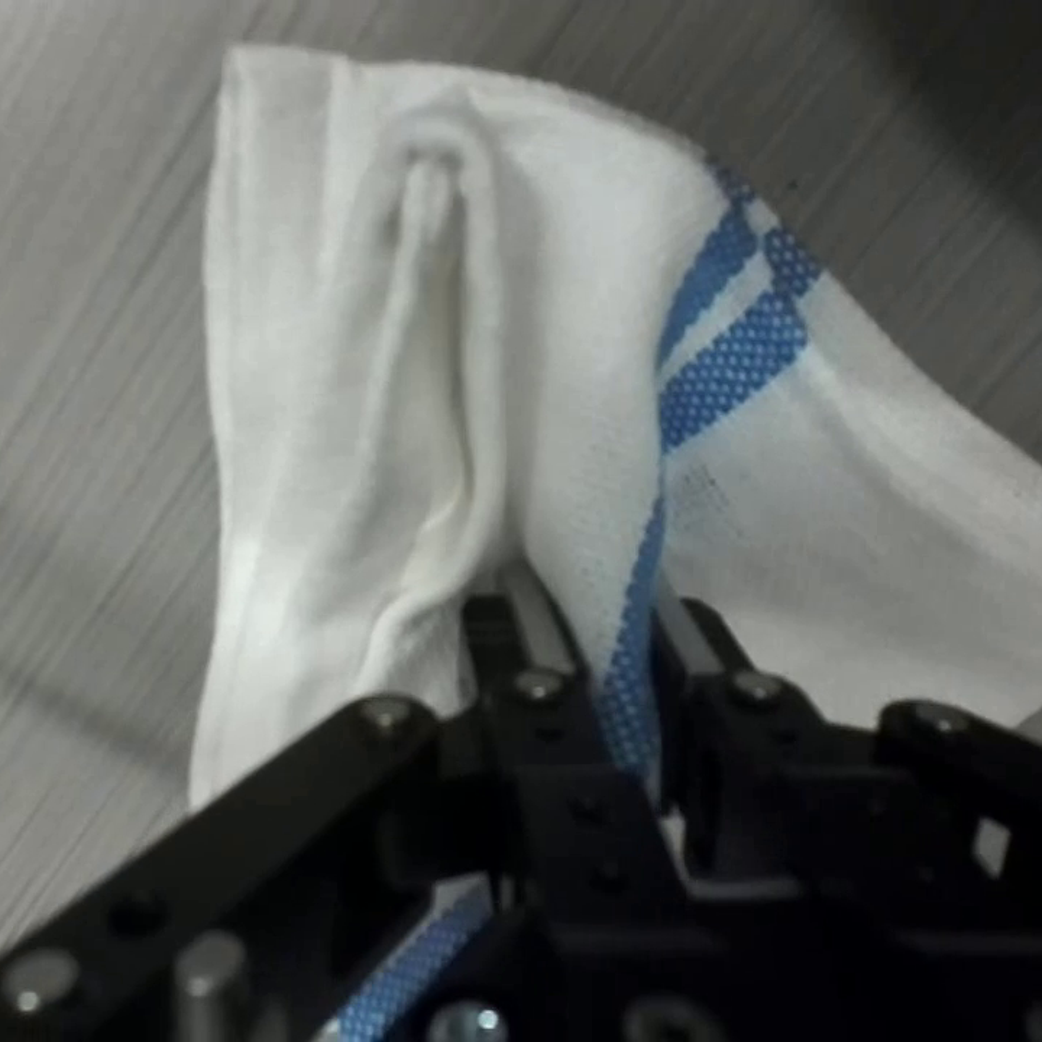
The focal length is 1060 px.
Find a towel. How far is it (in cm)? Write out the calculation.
Location: (553, 371)
Opposite edges: (213, 425), (1013, 448)
Size in pixels = sqrt((1013 - 213)^2 + (448 - 425)^2) = 800 px
Physical size: about 11.8 cm
Depth = focal length * physical size / size in pixels = 1060 * 11.8 / 800 = 15.6 cm
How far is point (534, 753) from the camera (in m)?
0.115
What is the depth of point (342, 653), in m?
0.160
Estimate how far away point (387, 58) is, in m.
0.148
